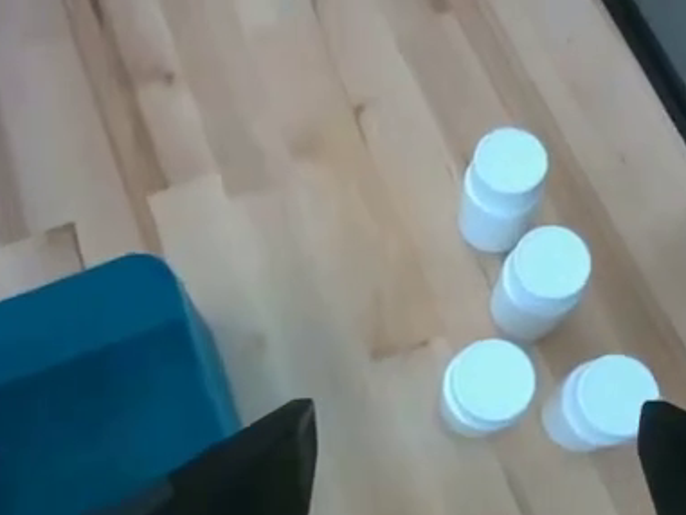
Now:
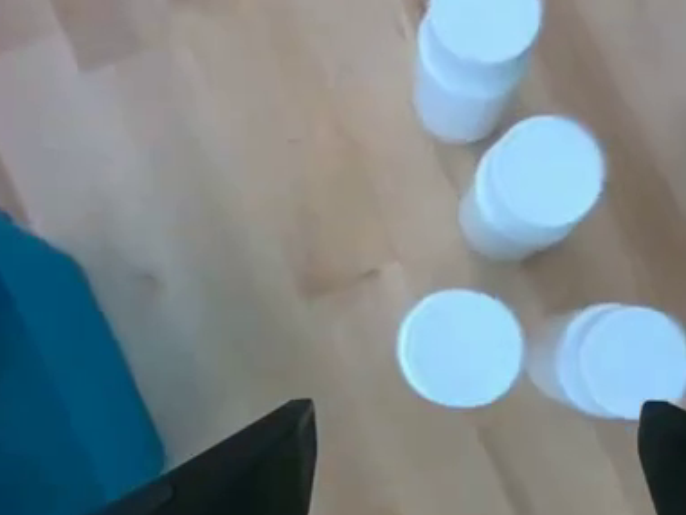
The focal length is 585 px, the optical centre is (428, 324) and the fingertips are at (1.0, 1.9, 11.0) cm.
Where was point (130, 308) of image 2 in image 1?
[241, 361]
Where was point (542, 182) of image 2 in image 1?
[548, 268]
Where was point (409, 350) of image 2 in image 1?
[452, 386]
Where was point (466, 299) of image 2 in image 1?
[495, 344]
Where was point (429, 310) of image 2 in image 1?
[468, 354]
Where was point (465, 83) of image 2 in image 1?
[497, 207]
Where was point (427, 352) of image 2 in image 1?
[466, 382]
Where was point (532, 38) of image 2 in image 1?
[543, 175]
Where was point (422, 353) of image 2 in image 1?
[462, 384]
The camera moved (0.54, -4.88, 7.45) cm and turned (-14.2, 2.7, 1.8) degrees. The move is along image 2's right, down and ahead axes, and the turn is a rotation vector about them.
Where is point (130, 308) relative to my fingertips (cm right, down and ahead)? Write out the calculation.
Same point in image 1: (241, 361)
Lens distortion: small
With the camera's turn undone = (241, 361) rotated by (14.2, -2.7, -1.8) degrees = (206, 221)
Parallax in y = 221 − 308 = -87 px
Pixels from centre = 221 − 324 = -103 px
Depth = (focal length × move down − pixels from centre × move ahead) / parallax = (585 × (-4.88) − (-103) × 7.45) / (-87) = (-2854.8 − (-767.35)) / (-87) = -2087.45 / (-87) = 24.0 cm
Right of the camera = (x − centre x) × depth / focal length = (130 − 428) × 24.0 / 585 = -12.2 cm
Down from the camera = (y − centre y) × depth / focal length = (308 − 324) × 24.0 / 585 = -0.7 cm
From the fingertips = (right, down, depth) − fingertips = (-12.2, -0.7, 24.0) − (1.0, 1.9, 11.0) = (-13.2, -2.6, 13.0) cm
Between the fingers? no
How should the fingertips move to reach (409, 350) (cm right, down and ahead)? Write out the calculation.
Same point in image 1: (452, 386)
Lens distortion: small
With the camera's turn undone = (452, 386) rotated by (14.2, -2.7, -1.8) degrees = (424, 240)
Parallax in y = 240 − 350 = -110 px
Pixels from centre = 240 − 324 = -84 px
Depth = (focal length × move down − pixels from centre × move ahead) / parallax = (585 × (-4.88) − (-84) × 7.45) / (-110) = (-2854.8 − (-625.8)) / (-110) = -2229 / (-110) = 20.3 cm
Right of the camera = (x − centre x) × depth / focal length = (409 − 428) × 20.3 / 585 = -0.7 cm
Down from the camera = (y − centre y) × depth / focal length = (350 − 324) × 20.3 / 585 = 0.9 cm
From the fingertips = (right, down, depth) − fingertips = (-0.7, 0.9, 20.3) − (1.0, 1.9, 11.0) = (-1.7, -1.0, 9.3) cm
Between the fingers? no
